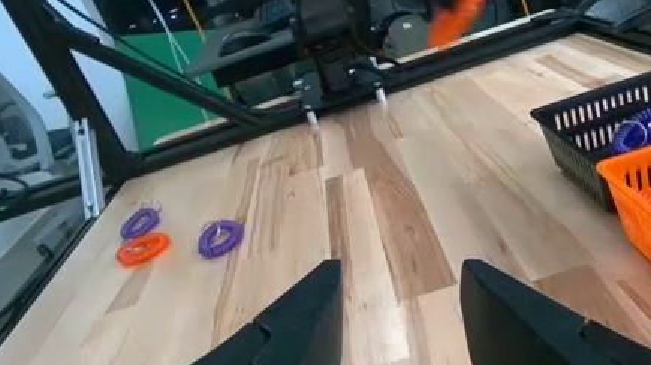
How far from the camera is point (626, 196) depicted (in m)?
0.263

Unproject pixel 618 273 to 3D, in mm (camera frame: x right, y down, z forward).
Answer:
(180, 55, 282)

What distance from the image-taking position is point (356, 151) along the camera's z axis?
57.9 cm

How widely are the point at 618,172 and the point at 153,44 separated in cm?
363.1

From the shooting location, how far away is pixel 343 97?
720 mm

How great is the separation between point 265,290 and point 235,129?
416 mm

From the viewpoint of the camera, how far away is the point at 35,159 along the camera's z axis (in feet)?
8.557

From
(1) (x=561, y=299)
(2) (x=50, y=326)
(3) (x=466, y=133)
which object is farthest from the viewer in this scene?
(3) (x=466, y=133)

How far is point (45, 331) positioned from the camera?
17.94 inches

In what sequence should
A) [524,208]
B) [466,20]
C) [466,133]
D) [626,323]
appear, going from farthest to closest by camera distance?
[466,133] > [524,208] > [466,20] > [626,323]

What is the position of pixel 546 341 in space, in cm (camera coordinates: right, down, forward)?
(3.1, 2.2, 6.5)

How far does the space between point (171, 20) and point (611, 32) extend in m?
3.496

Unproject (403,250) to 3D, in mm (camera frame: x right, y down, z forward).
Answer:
(62, 54, 379)

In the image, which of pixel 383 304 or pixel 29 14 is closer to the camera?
pixel 383 304

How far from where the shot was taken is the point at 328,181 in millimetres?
530

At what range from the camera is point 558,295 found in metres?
0.284

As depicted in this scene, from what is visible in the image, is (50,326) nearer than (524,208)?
No

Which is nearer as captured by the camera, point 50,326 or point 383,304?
point 383,304

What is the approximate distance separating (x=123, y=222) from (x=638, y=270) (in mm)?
562

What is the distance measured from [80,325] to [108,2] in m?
3.684

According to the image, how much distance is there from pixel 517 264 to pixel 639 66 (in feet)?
1.167

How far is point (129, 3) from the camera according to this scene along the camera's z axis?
142.09 inches

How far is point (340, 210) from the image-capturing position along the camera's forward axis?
0.469 meters
